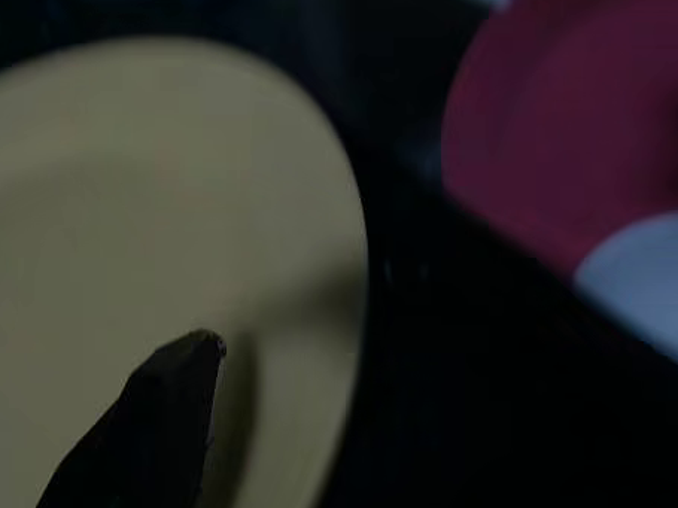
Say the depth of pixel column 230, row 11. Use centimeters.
29.8
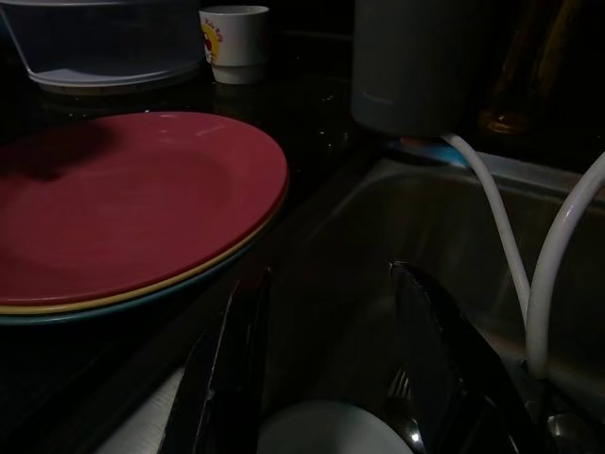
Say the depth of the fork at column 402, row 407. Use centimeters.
35.7
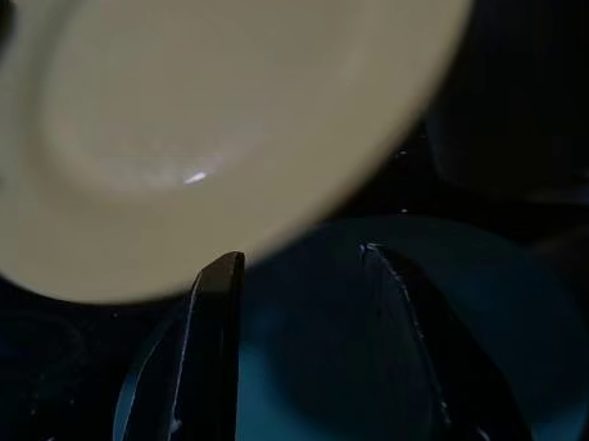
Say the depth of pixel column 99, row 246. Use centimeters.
17.7
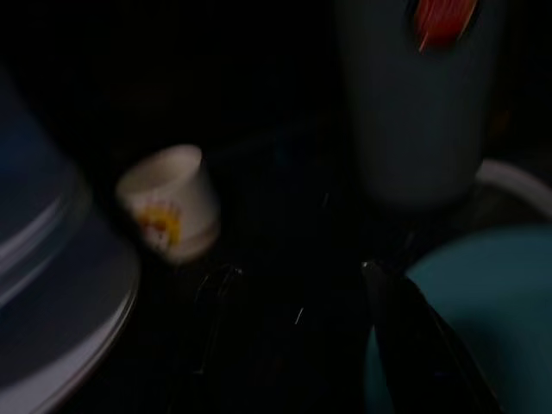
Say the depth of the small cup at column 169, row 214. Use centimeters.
30.3
